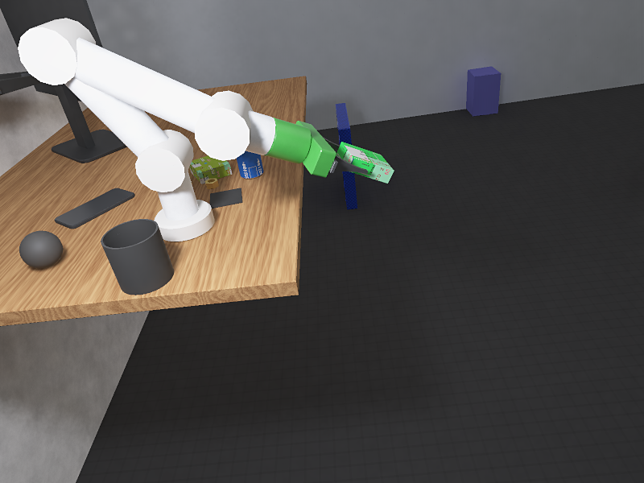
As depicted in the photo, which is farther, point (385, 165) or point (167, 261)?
point (385, 165)

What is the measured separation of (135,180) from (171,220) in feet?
1.093

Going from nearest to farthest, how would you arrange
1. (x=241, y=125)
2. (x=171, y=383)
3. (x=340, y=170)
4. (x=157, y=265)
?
(x=241, y=125), (x=157, y=265), (x=340, y=170), (x=171, y=383)

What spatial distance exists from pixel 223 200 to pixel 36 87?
88.3cm

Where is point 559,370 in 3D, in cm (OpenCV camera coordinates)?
(77.9, 42.4, 159.4)

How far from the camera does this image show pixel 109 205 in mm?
1031

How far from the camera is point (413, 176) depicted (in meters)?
2.906

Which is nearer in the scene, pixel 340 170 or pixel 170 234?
pixel 340 170

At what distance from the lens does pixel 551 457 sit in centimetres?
135.0

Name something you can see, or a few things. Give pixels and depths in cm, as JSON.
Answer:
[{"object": "phone", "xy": [94, 208], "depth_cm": 102.9}, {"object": "box", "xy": [366, 162], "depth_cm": 83.6}, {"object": "tile", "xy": [225, 198], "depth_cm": 100.5}, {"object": "ball", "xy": [41, 249], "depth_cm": 82.4}]

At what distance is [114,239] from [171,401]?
108.2 centimetres

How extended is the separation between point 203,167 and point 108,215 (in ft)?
0.743

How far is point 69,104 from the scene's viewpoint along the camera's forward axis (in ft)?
4.230

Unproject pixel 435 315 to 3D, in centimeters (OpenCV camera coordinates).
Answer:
(43.9, 28.6, 188.4)

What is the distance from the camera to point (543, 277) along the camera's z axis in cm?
199.4

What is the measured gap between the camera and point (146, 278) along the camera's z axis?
0.748 metres

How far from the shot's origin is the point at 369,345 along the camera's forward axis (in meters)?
1.790

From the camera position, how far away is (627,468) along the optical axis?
1.301 m
